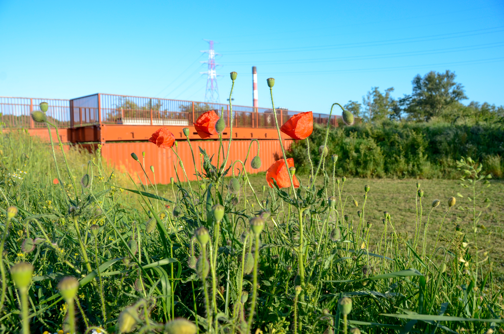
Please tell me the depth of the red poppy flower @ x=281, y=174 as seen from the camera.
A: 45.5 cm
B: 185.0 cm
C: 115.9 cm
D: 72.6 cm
D
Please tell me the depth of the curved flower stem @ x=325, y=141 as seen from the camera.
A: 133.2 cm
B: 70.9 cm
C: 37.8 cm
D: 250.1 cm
B
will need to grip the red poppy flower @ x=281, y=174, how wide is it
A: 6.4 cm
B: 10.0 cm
A
